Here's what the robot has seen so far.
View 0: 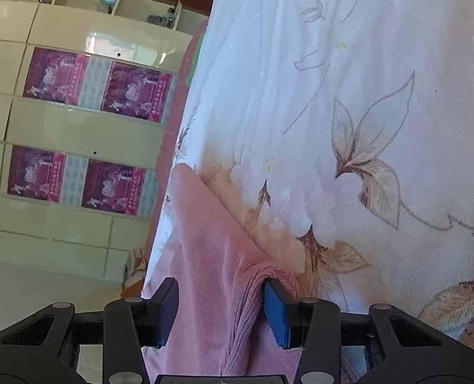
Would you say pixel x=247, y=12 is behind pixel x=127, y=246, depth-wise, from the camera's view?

no

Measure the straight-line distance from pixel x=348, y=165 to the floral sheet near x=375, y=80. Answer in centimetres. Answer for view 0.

3.9 cm

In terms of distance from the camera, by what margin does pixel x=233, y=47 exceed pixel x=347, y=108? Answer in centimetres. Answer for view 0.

15.1 cm

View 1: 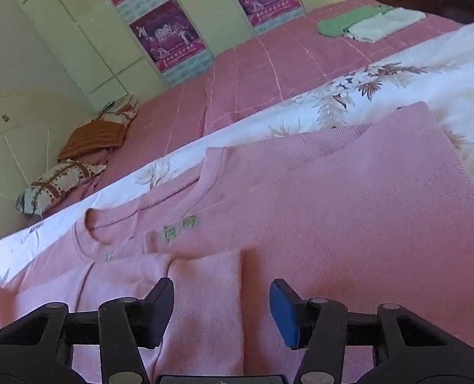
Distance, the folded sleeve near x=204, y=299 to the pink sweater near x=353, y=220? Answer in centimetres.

9.8 cm

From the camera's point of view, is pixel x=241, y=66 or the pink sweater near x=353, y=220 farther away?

pixel x=241, y=66

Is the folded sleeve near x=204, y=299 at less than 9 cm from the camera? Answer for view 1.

no

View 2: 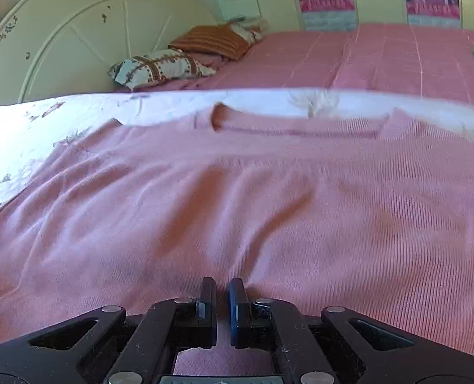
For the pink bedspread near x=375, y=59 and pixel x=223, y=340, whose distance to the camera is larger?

the pink bedspread near x=375, y=59

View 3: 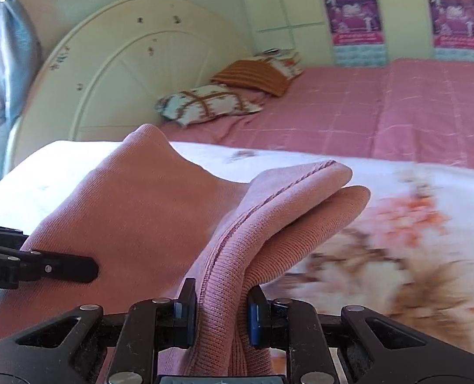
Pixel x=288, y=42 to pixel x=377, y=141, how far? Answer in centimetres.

157.5 cm

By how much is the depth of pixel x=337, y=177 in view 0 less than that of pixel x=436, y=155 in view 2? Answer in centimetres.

5.3 cm

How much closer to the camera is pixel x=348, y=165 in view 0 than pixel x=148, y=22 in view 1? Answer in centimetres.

183.1 cm

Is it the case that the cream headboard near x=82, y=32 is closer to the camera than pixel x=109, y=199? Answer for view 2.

no

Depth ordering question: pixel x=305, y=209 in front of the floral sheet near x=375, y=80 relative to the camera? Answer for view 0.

no

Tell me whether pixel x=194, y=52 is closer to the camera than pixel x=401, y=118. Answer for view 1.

no

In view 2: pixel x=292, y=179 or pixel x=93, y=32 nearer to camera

pixel x=292, y=179

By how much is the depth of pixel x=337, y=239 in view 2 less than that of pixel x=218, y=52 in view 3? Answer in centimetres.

163.1 cm

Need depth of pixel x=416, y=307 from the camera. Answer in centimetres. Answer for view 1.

12.5 cm

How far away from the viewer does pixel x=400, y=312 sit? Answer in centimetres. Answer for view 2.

12.4 cm

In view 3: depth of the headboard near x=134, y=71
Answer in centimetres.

127.3 cm

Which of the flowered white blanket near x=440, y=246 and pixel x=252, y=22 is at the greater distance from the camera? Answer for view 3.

pixel x=252, y=22

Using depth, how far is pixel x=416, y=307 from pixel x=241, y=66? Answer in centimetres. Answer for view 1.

134.9 cm

